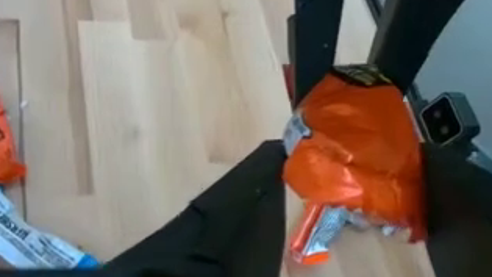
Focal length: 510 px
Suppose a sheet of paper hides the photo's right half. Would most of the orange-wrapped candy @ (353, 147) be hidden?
Yes.

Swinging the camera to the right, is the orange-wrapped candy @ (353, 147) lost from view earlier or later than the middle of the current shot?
Later.

